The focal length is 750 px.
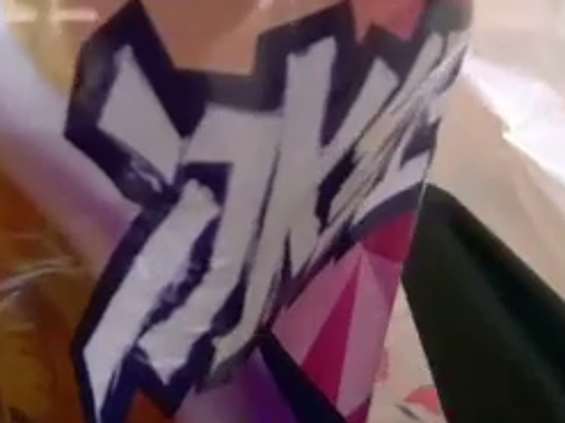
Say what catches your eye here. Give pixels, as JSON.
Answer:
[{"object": "colourful label", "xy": [154, 257]}]

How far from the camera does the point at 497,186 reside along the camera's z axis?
8.59 inches

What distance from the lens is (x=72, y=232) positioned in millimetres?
58

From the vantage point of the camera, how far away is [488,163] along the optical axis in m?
0.21

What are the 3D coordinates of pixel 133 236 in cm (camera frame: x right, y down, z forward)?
(-1.2, 0.2, 5.9)

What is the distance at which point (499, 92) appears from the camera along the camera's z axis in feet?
0.63

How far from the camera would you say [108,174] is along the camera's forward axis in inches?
2.20

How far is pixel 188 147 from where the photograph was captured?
56mm

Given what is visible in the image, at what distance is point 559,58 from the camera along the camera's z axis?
18.4cm

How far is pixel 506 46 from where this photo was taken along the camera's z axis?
0.606 feet
